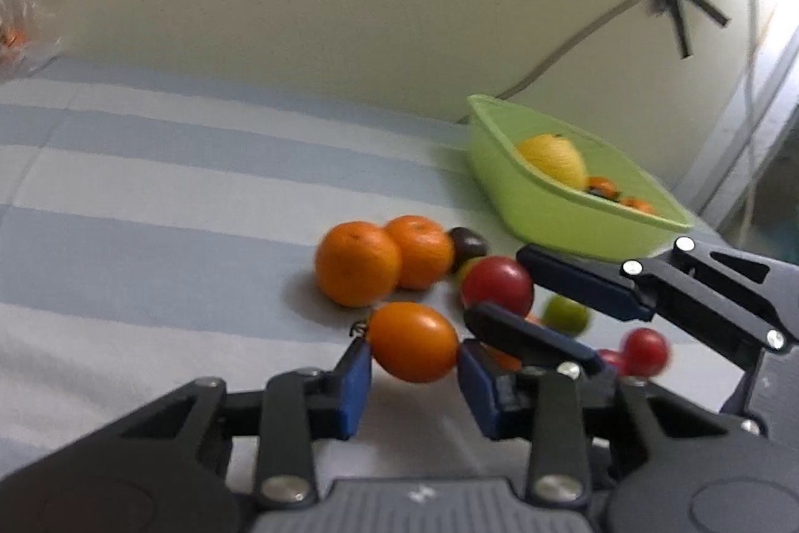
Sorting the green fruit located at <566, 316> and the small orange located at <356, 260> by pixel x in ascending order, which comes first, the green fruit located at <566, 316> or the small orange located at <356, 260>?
The small orange.
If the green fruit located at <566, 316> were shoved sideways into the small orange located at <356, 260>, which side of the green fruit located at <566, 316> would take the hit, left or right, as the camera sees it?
Left.
